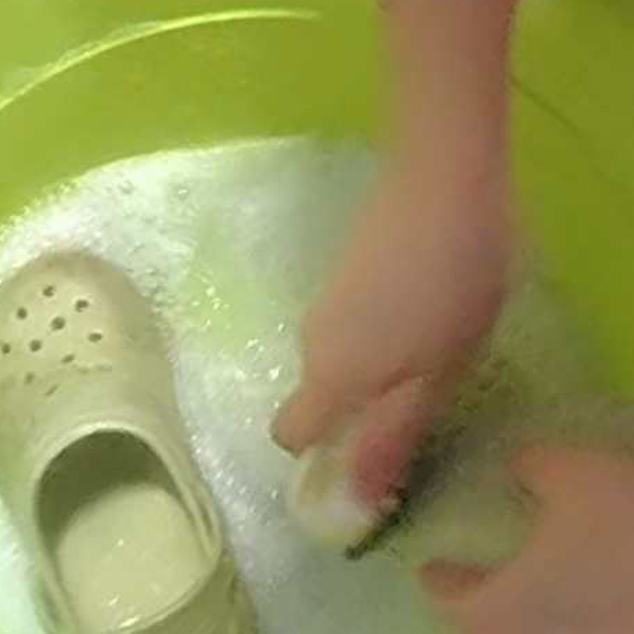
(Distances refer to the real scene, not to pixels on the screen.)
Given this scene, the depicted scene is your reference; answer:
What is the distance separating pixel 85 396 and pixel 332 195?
190mm

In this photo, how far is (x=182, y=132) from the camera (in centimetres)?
51.4

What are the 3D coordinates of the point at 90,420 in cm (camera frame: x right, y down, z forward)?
(-10.4, 4.7, 39.6)

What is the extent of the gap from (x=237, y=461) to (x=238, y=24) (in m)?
0.23

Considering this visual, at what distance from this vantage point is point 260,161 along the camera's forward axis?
1.709ft

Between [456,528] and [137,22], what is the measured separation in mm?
301

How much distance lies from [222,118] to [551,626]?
1.167ft

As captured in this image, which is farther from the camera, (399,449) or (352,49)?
(352,49)

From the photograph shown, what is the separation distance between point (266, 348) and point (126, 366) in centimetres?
8.4

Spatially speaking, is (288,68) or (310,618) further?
(288,68)

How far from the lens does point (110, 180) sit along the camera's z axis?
515mm

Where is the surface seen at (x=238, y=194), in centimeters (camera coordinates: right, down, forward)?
(-4.7, -7.3, 52.0)

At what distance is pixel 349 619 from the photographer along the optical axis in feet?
1.39

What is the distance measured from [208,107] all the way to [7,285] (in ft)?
0.49

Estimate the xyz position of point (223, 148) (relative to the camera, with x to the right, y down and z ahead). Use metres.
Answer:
(-0.056, -0.100, 0.521)

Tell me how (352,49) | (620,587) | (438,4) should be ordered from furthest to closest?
1. (352,49)
2. (438,4)
3. (620,587)

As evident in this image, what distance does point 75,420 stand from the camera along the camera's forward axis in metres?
0.40

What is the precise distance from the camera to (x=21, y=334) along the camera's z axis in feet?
1.51

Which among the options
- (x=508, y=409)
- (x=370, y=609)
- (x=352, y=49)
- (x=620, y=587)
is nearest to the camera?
(x=620, y=587)

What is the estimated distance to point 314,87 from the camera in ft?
1.59

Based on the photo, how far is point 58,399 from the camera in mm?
421

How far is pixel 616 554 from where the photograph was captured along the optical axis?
238 mm
